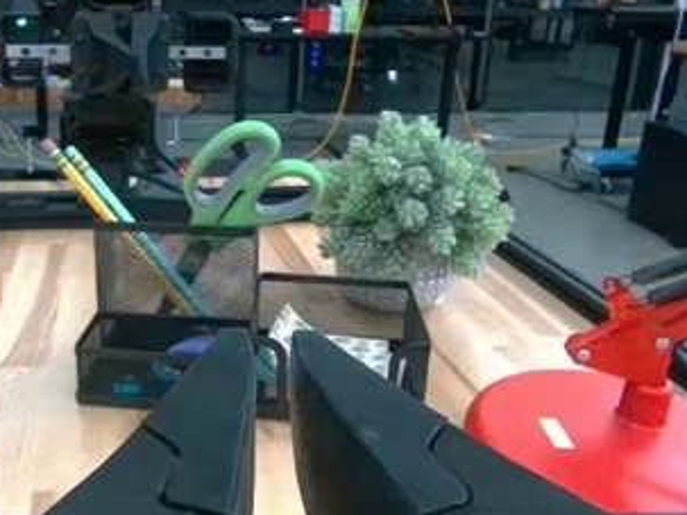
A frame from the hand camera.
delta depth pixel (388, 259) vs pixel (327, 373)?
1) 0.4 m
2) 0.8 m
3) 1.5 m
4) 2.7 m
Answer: 1
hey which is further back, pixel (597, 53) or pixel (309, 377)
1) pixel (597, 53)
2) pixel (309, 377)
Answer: 1
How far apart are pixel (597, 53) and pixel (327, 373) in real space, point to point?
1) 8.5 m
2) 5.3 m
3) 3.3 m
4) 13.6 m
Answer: 2
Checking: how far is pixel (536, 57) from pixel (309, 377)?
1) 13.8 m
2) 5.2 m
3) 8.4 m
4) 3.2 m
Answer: 2
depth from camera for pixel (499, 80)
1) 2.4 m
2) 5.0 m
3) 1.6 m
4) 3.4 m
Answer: 2
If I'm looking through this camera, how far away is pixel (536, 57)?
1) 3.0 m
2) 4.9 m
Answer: 2
